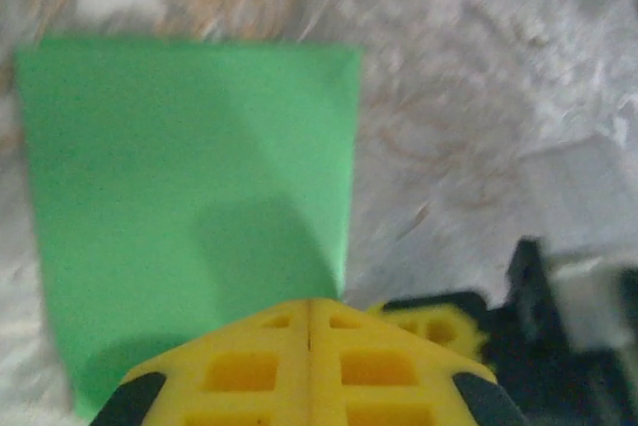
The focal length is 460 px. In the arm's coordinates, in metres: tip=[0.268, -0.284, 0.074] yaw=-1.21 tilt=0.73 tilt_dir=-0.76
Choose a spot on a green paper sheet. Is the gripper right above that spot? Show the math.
Green paper sheet: pixel (191, 163)
Going straight down, the gripper lands at: (188, 249)
Error right in the picture ≈ 0.002 m
Error up in the picture ≈ 0.026 m
Picture right, in the arm's axes = (cos(yaw), sin(yaw)) = (cos(-1.21), sin(-1.21)) = (0.353, -0.936)
Picture up, in the arm's axes = (-sin(yaw), cos(yaw)) = (0.936, 0.353)
Move = error right × picture right + error up × picture up = 0.002 × (0.353, -0.936) + 0.026 × (0.936, 0.353) = (0.025, 0.007) m
New position = tip + move = (0.268, -0.284) + (0.025, 0.007) = (0.293, -0.277) m
Length of the move = √(0.025² + 0.007²) = 0.026 m
Lined up (within 0.02 m)? 0.026 ≥ 0.02, so no
